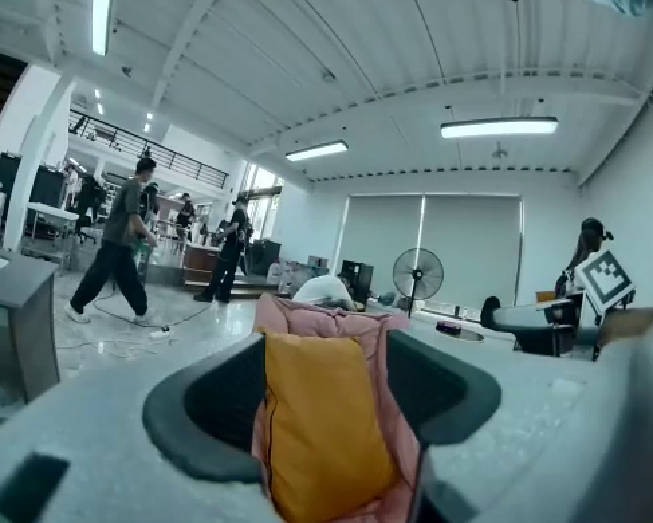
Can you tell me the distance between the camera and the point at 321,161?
12.648 feet

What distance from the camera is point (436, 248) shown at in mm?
3470

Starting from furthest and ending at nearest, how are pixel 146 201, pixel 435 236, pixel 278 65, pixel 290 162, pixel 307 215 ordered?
pixel 307 215 → pixel 290 162 → pixel 435 236 → pixel 146 201 → pixel 278 65

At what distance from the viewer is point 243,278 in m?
4.24

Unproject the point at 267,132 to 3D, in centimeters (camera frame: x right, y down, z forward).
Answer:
(-103.3, -220.3, 296.4)

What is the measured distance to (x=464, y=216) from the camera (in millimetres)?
3188

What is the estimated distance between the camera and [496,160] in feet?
7.63

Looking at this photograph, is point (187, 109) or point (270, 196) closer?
point (187, 109)

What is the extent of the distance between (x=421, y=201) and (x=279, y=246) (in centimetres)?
362.7

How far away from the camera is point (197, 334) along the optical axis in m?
1.88

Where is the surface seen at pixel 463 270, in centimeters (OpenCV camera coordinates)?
(240.0, 21.0, 318.1)

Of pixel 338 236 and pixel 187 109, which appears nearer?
pixel 187 109

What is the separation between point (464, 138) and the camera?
6.936 ft

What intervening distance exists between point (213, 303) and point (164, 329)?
1.28 m

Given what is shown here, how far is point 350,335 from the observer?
2.552ft

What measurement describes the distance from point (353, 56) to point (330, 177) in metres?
3.34

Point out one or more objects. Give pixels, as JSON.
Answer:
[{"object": "pillow", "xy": [321, 432]}]

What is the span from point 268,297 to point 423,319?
3.13m
